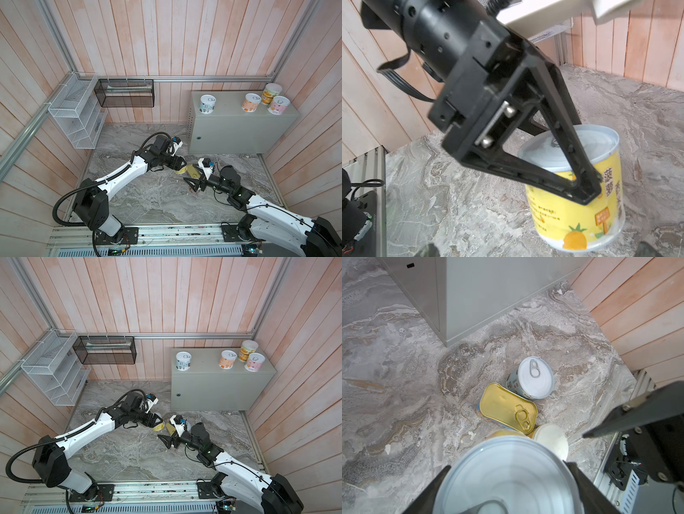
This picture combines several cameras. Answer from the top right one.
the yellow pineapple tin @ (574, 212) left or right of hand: right
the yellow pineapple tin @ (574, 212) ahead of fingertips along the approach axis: 3cm
